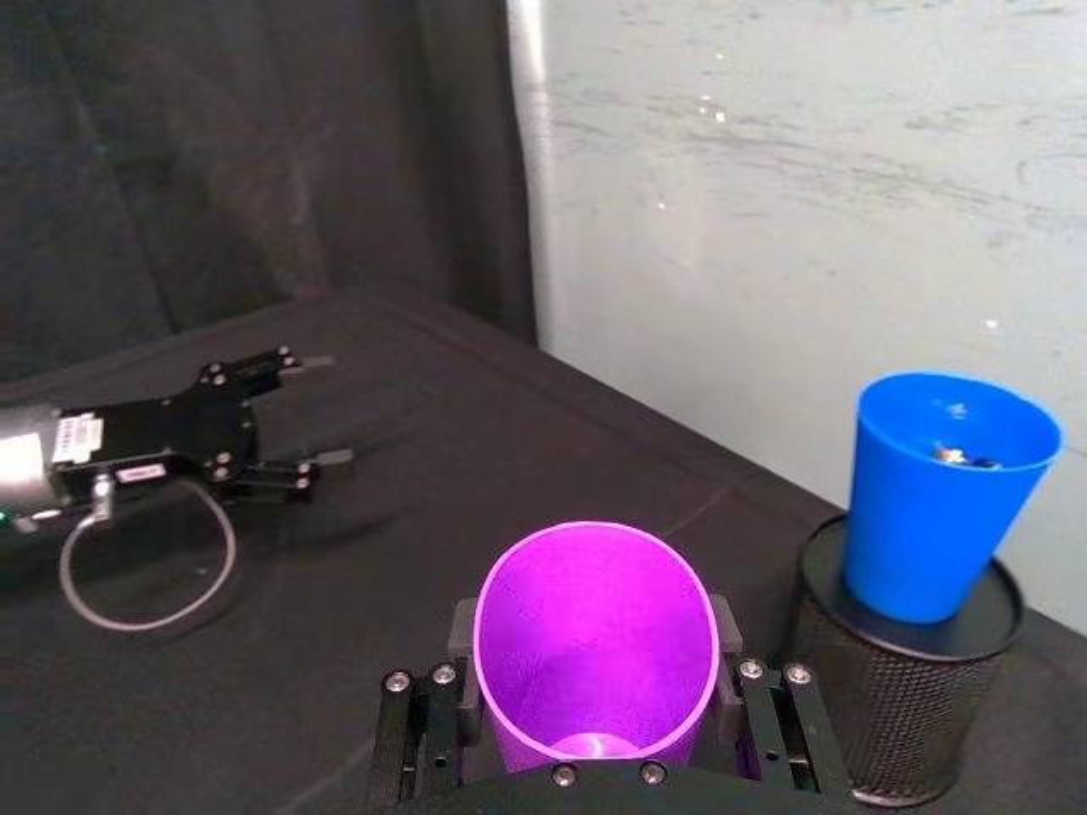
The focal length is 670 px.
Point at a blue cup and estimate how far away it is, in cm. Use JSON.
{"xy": [929, 518], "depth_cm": 22.1}
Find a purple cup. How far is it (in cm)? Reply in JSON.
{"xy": [598, 654], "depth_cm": 17.3}
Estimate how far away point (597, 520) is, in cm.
45.6
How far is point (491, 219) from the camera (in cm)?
93.7
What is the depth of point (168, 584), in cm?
42.0
